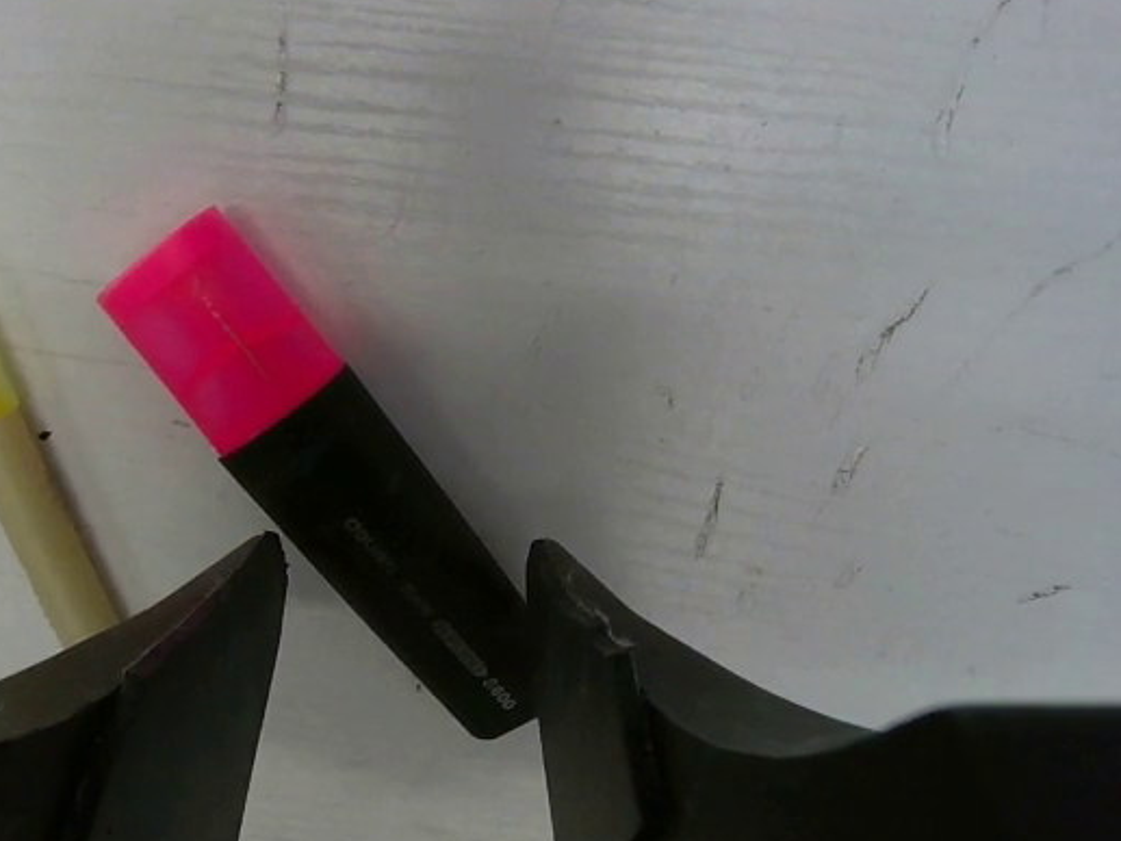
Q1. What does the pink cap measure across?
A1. Around 3.2 centimeters, I'd say.

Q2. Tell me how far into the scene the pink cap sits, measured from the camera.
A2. The camera is 13.1 centimeters from the pink cap.

